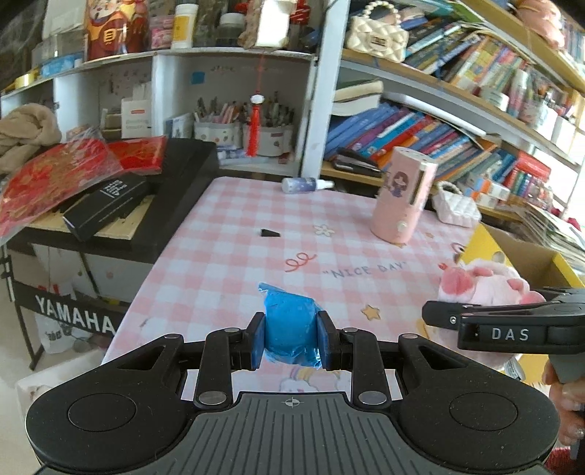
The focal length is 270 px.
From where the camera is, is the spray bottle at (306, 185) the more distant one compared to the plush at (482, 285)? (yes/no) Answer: Yes.
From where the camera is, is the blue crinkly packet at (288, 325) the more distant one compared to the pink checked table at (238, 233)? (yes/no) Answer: No.
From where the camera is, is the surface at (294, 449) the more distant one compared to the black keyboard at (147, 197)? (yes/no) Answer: No.
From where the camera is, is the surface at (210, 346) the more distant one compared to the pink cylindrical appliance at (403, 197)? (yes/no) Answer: No.
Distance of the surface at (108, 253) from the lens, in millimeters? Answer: The surface at (108, 253) sits about 380 mm away.
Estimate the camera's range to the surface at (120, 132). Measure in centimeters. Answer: Its depth is about 64.3 cm.
